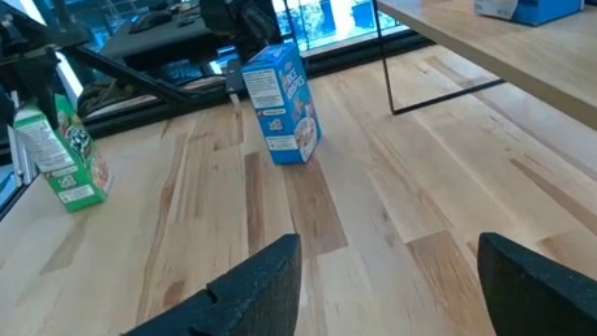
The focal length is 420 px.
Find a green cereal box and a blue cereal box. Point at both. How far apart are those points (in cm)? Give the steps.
Green cereal box: pixel (61, 149), depth ≈ 47.2 cm
Blue cereal box: pixel (273, 70), depth ≈ 44.0 cm
Offset in the image plane ≈ 25.8 cm
Depth offset = 47.2 - 44.0 = 3.2 cm
Straight-line distance = √(offset in the image plane² + depth offset²) = √(25.8² + 3.2²) = 26.0 cm
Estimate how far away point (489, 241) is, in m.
0.100
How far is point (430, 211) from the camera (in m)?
0.384
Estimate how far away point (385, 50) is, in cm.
76.9
